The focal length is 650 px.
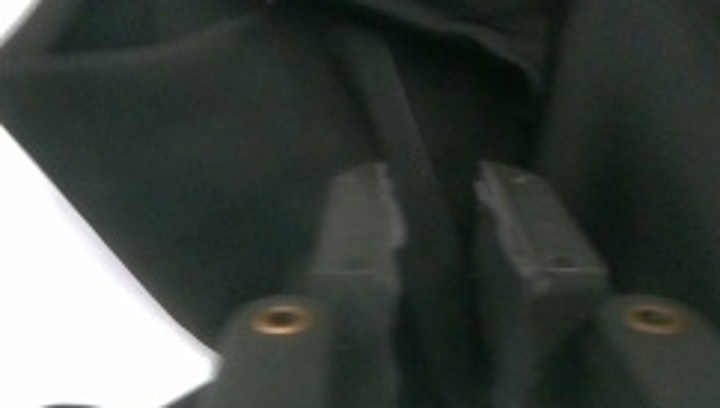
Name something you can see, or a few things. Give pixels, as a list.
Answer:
- shorts [694,46]

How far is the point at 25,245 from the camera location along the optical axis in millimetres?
105

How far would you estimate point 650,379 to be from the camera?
0.203 ft

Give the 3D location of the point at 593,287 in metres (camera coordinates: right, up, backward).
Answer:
(0.027, -0.010, -0.074)

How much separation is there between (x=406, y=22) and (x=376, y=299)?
7.2 centimetres

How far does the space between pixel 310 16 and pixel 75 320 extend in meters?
0.069

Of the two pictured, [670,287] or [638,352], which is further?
[670,287]

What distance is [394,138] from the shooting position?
118mm

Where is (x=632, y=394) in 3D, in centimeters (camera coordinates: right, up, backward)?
(2.6, -1.8, -6.2)

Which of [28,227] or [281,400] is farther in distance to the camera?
[28,227]

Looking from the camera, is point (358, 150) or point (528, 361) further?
point (358, 150)

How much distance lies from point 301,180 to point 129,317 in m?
0.036

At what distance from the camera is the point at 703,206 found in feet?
0.402

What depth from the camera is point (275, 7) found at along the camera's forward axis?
0.122m

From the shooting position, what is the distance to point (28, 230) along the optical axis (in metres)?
0.105

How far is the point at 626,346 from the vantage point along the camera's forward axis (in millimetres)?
67

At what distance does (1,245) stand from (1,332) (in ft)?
0.045

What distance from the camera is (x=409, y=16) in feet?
0.421
